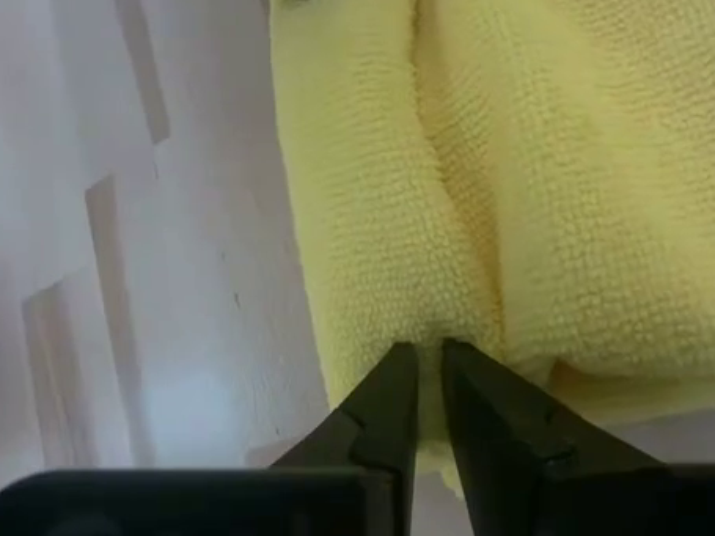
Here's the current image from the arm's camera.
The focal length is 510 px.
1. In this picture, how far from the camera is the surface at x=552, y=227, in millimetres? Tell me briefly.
The estimated depth of the surface at x=552, y=227 from the camera is 90 millimetres.
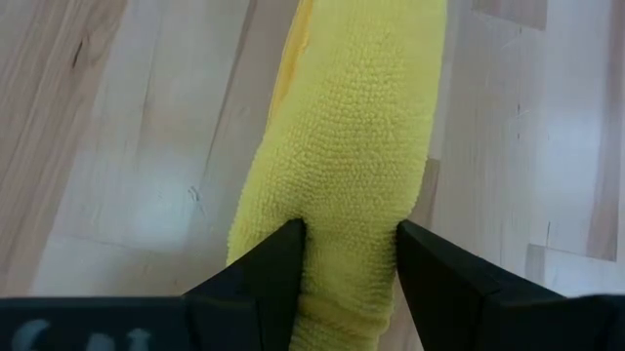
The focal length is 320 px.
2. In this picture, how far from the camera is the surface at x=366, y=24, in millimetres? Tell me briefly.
The estimated depth of the surface at x=366, y=24 from the camera is 97 millimetres.
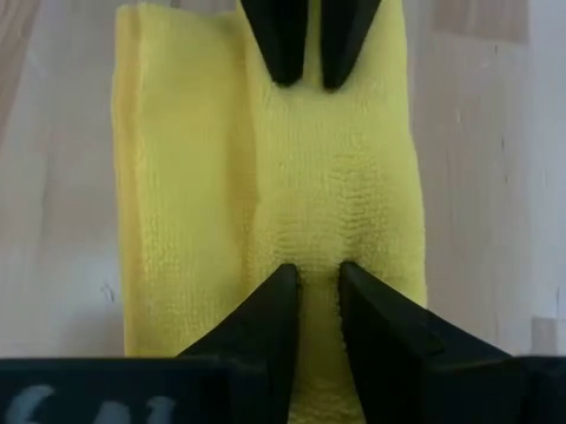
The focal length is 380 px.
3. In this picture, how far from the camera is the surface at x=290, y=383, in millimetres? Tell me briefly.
The estimated depth of the surface at x=290, y=383 from the camera is 88 millimetres.
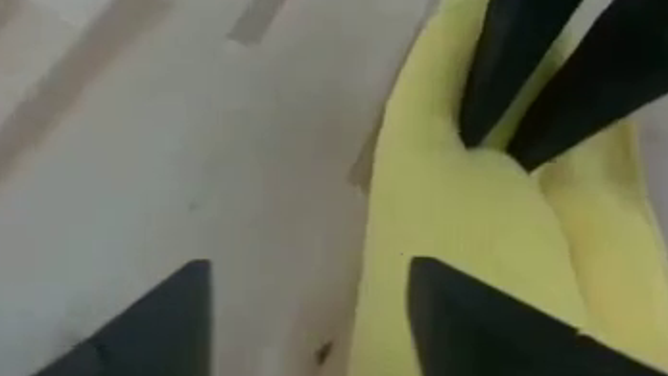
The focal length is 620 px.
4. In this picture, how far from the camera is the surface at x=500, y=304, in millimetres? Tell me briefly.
The estimated depth of the surface at x=500, y=304 from the camera is 88 millimetres.
